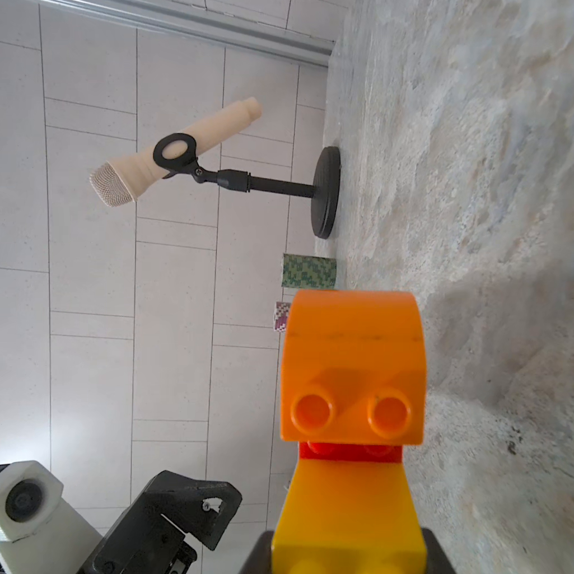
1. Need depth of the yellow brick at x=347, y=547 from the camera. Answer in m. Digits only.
0.080
